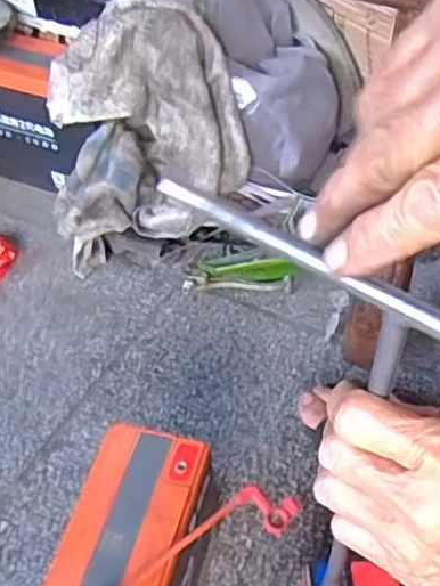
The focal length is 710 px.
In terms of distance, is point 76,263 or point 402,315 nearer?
point 402,315

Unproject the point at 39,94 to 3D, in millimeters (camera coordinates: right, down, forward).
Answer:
(-205, -224, 841)

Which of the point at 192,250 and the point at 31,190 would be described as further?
the point at 31,190

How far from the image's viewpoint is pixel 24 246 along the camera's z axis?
2.957 ft

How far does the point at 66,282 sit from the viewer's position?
0.86 metres

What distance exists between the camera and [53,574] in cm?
46.1

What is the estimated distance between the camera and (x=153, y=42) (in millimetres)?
787

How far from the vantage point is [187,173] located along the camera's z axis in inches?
34.58

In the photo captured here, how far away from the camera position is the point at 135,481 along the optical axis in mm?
492

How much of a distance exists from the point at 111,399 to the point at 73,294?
6.35 inches

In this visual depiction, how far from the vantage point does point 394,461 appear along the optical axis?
25.7cm

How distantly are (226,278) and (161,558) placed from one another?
1.352ft

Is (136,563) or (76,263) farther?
(76,263)

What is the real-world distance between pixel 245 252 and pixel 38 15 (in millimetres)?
376

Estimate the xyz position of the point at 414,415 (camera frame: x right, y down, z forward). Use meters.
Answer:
(0.071, 0.045, 0.254)

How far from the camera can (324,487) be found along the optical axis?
0.943ft

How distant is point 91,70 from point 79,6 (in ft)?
0.37

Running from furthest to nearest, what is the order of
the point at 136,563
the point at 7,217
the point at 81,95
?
1. the point at 7,217
2. the point at 81,95
3. the point at 136,563

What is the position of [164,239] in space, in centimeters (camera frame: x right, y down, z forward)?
(-6.3, -6.0, 83.0)

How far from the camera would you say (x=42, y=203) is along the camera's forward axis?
0.95 meters

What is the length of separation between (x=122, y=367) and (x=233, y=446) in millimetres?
156

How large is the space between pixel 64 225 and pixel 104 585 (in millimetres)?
464

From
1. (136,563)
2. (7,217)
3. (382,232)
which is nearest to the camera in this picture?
(382,232)
